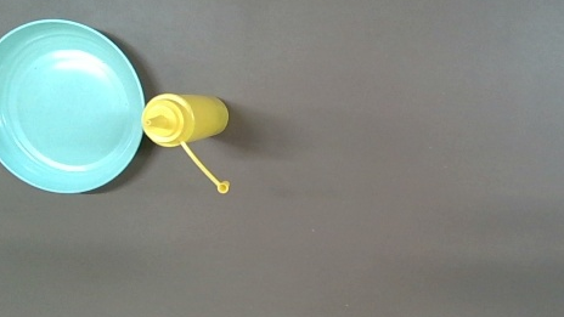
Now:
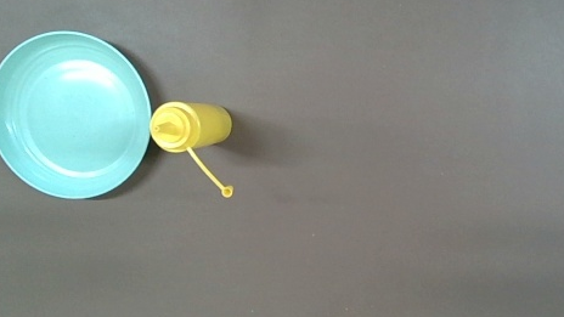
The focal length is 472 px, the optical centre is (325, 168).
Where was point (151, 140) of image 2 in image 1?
[144, 133]
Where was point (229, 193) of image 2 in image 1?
[225, 189]
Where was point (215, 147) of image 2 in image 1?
[211, 140]
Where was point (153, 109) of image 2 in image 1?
[146, 101]
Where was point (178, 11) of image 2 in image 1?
out of view
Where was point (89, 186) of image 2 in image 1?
[82, 180]
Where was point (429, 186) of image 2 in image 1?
[432, 180]
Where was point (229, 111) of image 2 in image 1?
[225, 102]
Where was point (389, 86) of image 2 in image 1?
[391, 77]
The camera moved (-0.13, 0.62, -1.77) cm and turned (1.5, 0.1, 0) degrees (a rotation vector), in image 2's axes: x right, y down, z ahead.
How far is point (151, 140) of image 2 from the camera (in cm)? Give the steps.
In image 1: (144, 133)
Lens distortion: small
With the camera's turn undone = (144, 133) rotated by (-1.5, -0.1, 0) degrees = (143, 145)
Shift in x = 143 - 151 = -8 px, too small to triangulate
Depth ≈ 58.2 cm
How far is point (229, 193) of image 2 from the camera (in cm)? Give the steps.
In image 1: (225, 189)
Lens distortion: small
With the camera's turn undone = (225, 189) rotated by (-1.5, -0.1, 0) degrees = (224, 201)
Shift in y = 201 - 193 = 8 px, too small to triangulate
Depth ≈ 53.2 cm
